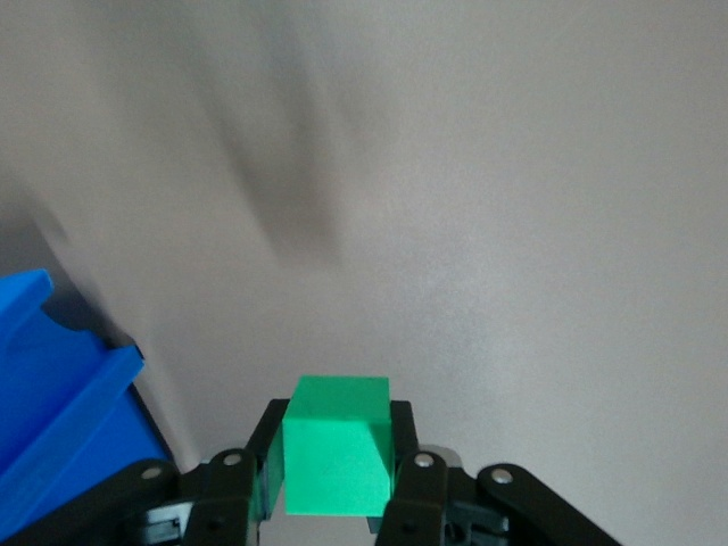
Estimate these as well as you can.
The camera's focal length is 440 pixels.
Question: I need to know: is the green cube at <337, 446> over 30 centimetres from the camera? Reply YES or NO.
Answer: NO

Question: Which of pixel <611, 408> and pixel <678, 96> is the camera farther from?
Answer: pixel <611, 408>

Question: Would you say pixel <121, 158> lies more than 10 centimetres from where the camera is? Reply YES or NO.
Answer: YES

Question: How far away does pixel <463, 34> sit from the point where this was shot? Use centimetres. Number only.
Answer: 21

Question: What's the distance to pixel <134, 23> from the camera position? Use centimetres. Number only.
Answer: 21

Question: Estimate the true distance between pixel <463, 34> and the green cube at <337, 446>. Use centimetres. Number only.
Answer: 20

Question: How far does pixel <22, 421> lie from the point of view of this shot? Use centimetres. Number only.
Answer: 20

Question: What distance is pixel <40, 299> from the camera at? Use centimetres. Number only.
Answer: 22

